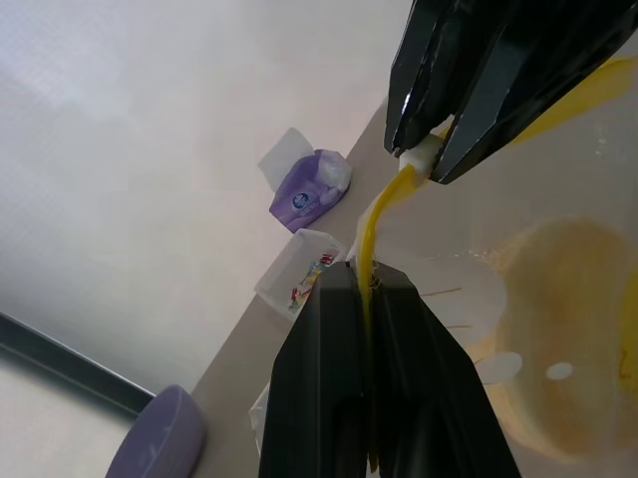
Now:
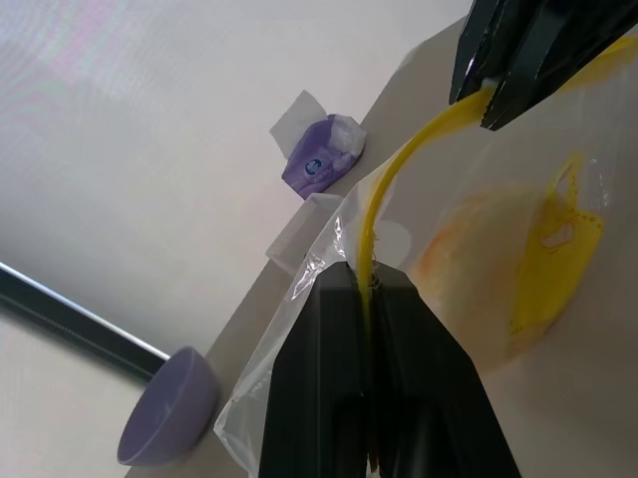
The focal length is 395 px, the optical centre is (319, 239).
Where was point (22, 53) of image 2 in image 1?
[12, 90]
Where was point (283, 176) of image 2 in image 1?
[271, 209]
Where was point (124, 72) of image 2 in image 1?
[113, 108]
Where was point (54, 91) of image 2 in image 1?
[43, 127]
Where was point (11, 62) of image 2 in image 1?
[1, 99]
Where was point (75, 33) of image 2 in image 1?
[66, 71]
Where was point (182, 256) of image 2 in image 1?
[169, 289]
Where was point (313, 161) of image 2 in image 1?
[300, 195]
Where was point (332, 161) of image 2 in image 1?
[319, 195]
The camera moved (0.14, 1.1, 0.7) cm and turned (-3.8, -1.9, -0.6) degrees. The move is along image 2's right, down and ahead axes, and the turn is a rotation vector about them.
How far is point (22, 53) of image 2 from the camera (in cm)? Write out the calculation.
Match in image 1: (12, 90)
Lens distortion: small
Without the rotation = (12, 90) rotated by (3.8, 1.9, 0.6) degrees = (26, 60)
Shift in y = 60 − 53 = 7 px, too small to triangulate
Depth ≈ 65.1 cm
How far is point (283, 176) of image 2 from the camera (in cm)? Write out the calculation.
Match in image 1: (271, 209)
Lens distortion: small
Without the rotation = (271, 209) rotated by (3.8, 1.9, 0.6) degrees = (284, 182)
Shift in y = 182 − 176 = 6 px, too small to triangulate
Depth ≈ 64.1 cm
